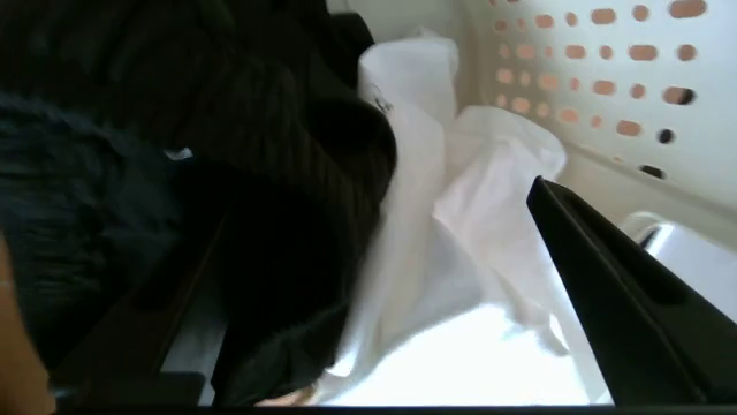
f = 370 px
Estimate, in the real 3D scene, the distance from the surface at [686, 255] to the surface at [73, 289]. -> approx. 43.2 cm
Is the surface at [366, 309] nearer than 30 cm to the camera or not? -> yes
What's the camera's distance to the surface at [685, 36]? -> approx. 28.5 cm
